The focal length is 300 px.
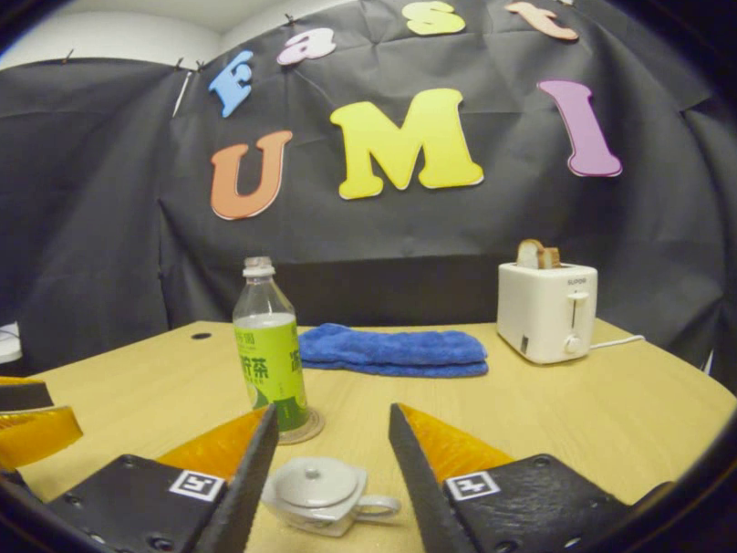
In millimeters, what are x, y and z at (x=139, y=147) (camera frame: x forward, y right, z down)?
(813, -922, -617)

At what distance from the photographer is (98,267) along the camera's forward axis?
0.688 metres

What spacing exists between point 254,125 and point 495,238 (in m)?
0.846

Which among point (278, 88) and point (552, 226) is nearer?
point (552, 226)

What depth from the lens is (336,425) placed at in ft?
0.955

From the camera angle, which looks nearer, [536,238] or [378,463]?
[378,463]

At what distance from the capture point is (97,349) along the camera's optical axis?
64.8 cm

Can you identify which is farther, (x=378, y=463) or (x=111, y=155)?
(x=111, y=155)

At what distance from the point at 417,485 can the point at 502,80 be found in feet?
2.903

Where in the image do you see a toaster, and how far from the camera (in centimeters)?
(546, 308), 36.9 centimeters

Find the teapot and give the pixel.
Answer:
(318,494)

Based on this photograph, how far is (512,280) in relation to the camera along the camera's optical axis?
485 millimetres

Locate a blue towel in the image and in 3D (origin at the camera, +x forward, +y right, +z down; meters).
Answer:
(394, 349), at (0.452, 0.043, 0.132)

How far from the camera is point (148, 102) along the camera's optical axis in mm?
820

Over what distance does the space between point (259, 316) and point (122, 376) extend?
1.422 ft

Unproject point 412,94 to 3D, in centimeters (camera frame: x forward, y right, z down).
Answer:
(64.0, 13.4, -55.2)

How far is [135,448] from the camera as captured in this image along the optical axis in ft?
0.623

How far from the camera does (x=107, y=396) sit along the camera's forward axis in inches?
11.61

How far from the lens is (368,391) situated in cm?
37.6

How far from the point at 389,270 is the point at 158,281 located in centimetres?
85.5
